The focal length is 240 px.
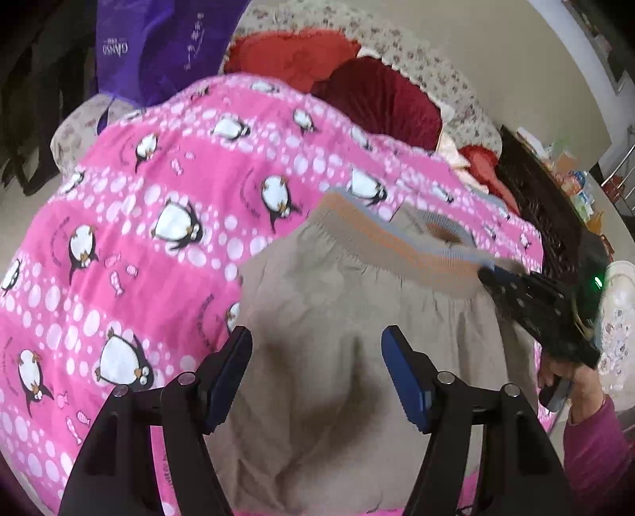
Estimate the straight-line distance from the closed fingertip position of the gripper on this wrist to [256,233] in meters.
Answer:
0.14

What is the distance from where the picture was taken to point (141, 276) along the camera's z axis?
168 millimetres

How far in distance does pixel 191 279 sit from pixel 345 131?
30.0cm

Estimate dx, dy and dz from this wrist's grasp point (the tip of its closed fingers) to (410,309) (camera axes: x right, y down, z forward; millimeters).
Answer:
(79, 1, 66)

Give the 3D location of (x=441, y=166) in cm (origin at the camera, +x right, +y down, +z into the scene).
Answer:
(26.2, -21.2, 44.0)

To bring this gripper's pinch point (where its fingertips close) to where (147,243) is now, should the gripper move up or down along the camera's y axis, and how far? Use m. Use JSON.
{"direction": "up", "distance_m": 0.055}

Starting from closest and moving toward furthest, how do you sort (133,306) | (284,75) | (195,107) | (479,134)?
(133,306), (195,107), (284,75), (479,134)

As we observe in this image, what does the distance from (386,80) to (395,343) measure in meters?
0.76

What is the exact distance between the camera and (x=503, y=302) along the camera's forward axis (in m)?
0.19

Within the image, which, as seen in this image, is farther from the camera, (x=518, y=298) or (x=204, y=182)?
(x=204, y=182)

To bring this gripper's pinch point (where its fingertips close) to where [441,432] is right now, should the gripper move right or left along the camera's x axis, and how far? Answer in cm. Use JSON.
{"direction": "right", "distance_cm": 3.5}

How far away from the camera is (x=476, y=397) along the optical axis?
0.06 metres

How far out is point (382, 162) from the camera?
1.211ft

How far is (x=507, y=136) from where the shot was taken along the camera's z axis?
2.868 feet

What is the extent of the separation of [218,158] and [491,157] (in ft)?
3.55

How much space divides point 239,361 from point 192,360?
10.2 centimetres

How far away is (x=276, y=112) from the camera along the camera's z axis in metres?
0.28

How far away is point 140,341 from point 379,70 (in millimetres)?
822

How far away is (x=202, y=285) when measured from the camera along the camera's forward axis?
193 millimetres

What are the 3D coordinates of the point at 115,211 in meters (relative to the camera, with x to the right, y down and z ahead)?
(-0.199, -0.054, 0.175)

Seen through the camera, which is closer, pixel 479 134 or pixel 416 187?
pixel 416 187

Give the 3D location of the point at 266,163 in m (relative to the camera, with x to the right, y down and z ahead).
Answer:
(-0.056, -0.112, 0.247)

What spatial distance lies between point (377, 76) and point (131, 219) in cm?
72.9

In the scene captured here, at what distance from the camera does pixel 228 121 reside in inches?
10.03

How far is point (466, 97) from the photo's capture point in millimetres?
651

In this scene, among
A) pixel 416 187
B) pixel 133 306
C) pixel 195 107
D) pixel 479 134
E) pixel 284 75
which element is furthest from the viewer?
pixel 479 134

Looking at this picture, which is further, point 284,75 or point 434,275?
point 284,75
